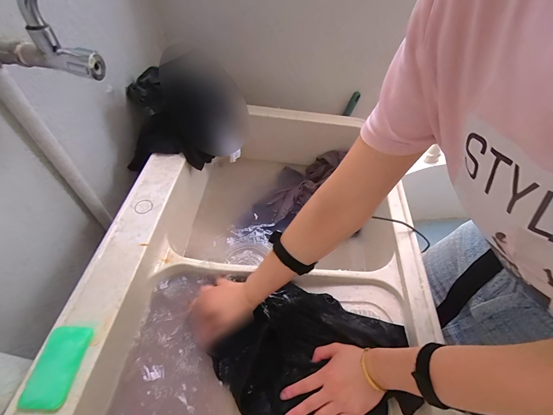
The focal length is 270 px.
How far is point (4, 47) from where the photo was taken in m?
0.328

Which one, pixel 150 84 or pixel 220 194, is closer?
pixel 150 84

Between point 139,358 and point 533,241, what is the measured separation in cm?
54.4

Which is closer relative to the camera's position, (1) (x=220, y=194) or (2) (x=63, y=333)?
(2) (x=63, y=333)

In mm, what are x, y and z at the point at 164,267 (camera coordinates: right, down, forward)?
(-221, 118, 528)

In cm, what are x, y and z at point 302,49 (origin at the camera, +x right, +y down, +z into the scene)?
(7.3, -44.9, 76.3)

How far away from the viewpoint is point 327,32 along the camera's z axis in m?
0.723

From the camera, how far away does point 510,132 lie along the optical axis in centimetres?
18.2

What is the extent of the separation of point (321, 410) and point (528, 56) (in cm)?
46.6

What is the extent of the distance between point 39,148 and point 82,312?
0.286 meters

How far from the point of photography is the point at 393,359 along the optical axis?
0.352 metres

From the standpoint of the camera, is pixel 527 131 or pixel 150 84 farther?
pixel 150 84

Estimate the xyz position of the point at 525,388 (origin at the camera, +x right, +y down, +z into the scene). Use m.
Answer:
(0.195, 0.142, 0.204)

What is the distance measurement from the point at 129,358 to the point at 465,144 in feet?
1.834

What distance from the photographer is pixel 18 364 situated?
0.384 metres

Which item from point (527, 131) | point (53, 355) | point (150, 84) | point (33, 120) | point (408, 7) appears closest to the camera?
point (527, 131)

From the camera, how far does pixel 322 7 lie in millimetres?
692

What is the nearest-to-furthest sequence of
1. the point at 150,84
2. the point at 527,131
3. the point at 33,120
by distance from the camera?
1. the point at 527,131
2. the point at 33,120
3. the point at 150,84

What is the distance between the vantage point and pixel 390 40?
726 millimetres

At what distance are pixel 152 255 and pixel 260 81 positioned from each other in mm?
570

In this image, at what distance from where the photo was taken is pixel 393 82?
0.264 metres

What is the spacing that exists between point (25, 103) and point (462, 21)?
56.8 centimetres

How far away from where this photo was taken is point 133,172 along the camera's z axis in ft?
2.349
